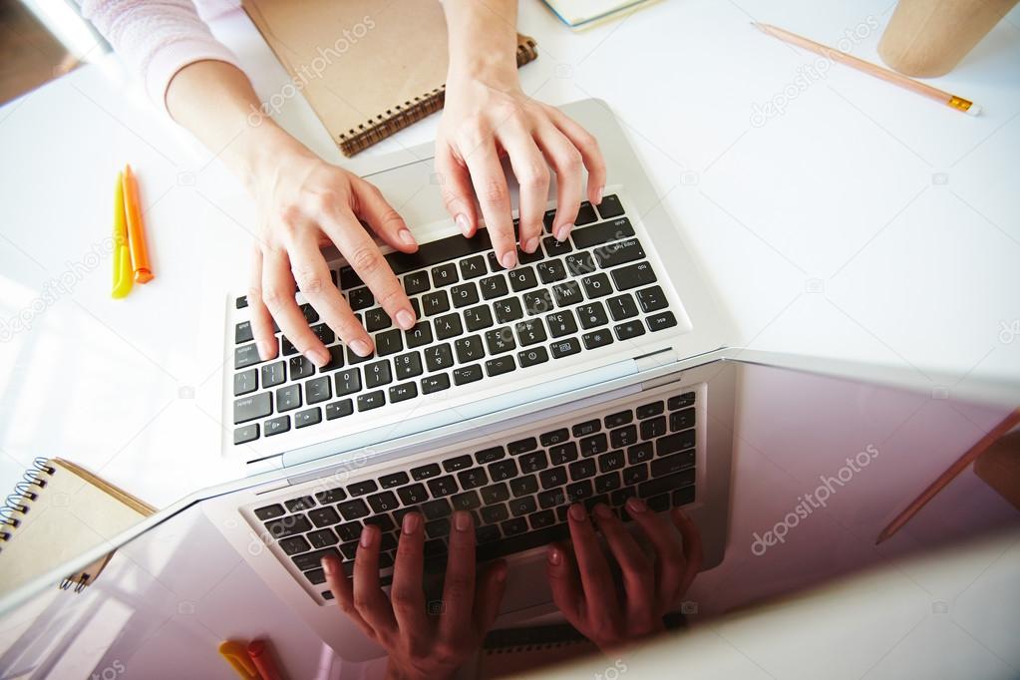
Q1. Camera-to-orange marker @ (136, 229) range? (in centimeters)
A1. 50.9

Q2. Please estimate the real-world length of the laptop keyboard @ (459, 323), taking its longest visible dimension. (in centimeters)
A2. 27.6

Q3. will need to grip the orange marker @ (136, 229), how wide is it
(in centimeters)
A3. 1.2

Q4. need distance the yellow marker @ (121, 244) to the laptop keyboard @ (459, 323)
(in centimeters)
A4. 27.7

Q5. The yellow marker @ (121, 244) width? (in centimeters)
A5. 1.0

